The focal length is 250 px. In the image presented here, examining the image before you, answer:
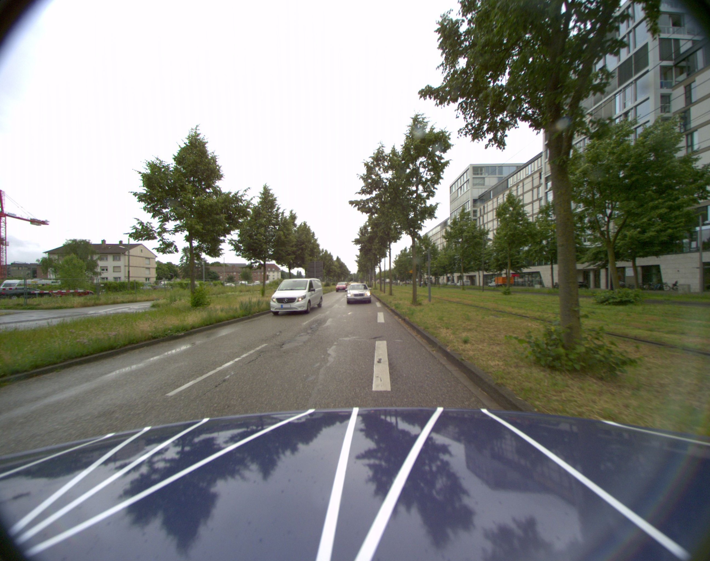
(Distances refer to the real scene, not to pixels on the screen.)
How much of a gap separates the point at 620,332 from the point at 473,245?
25213mm

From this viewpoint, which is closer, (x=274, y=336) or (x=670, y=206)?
(x=274, y=336)

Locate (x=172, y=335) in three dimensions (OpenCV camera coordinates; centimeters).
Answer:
(-548, 156, 742)

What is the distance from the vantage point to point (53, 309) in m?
15.4

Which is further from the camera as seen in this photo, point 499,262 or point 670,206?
point 499,262

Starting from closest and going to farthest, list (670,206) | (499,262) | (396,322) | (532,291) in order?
1. (396,322)
2. (670,206)
3. (532,291)
4. (499,262)

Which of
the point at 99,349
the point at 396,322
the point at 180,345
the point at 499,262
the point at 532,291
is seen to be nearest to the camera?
the point at 99,349

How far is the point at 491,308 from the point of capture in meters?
13.9

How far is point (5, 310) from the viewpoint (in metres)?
15.2

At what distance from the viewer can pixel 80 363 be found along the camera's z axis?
5.14 m

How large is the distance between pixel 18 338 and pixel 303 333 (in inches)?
291

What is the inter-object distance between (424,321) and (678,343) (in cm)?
643

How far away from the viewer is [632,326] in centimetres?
816

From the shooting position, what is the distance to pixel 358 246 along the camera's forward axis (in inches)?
1341

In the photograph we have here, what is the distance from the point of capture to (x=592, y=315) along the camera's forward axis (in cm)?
1105

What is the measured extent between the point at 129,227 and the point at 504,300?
24.4m

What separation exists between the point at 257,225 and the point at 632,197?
26.0 meters

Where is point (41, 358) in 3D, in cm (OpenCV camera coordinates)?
(-632, 152, 500)

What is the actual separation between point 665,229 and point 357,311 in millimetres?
29447

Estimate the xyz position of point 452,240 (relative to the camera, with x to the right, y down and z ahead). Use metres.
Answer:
(13.00, -5.73, 33.54)

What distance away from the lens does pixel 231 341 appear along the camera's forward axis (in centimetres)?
739

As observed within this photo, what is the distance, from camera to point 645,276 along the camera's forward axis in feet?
115
